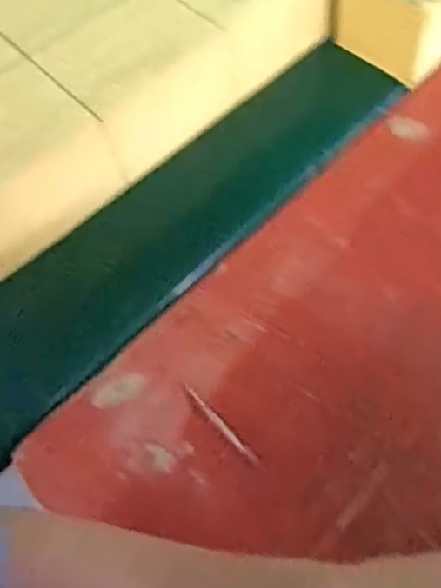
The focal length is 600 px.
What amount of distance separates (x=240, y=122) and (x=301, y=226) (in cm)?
15.4

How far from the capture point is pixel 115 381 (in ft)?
1.813

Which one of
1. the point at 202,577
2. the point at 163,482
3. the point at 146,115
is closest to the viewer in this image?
the point at 202,577

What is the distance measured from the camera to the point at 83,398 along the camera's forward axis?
550 mm

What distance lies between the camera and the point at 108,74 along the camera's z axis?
0.553m

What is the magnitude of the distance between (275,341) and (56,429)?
0.200m

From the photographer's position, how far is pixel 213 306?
0.574 metres

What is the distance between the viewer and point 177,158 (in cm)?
64.4

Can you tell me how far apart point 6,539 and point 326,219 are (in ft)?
1.301

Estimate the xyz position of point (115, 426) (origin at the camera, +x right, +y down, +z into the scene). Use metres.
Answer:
(-0.088, 0.107, 0.537)

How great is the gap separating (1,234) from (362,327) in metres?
0.336

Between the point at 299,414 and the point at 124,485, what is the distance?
151 millimetres

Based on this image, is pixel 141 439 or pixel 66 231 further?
pixel 66 231

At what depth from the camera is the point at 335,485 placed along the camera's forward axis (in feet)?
1.653

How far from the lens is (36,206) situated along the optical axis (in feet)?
1.811

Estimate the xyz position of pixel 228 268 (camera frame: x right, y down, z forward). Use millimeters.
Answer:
(8, -26, 591)

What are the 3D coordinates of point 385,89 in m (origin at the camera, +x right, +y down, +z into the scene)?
(0.192, -0.236, 0.659)

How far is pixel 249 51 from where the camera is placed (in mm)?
602

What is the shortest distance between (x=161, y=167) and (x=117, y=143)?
0.076m

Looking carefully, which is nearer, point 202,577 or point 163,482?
point 202,577

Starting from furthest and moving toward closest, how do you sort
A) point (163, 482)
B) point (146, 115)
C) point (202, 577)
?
point (146, 115) > point (163, 482) > point (202, 577)

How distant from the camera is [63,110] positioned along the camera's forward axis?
53.3 centimetres

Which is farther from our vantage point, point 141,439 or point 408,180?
point 408,180
